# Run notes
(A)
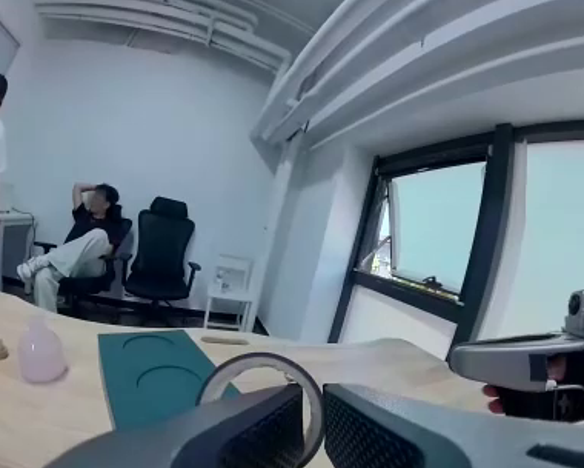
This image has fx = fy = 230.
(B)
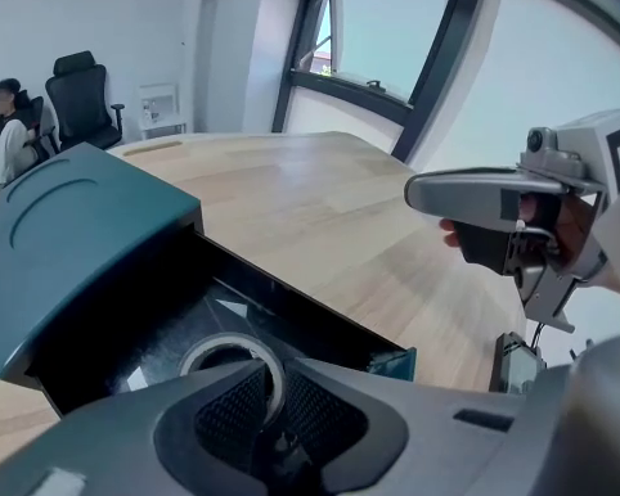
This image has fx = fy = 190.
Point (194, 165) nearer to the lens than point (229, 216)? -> No
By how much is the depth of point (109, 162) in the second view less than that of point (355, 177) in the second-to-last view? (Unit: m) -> 1.53
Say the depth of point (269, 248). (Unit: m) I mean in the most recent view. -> 0.20
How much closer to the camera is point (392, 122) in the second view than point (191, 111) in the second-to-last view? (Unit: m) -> 1.37
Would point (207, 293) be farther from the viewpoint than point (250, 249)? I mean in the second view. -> No
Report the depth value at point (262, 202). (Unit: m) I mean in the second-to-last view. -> 2.59
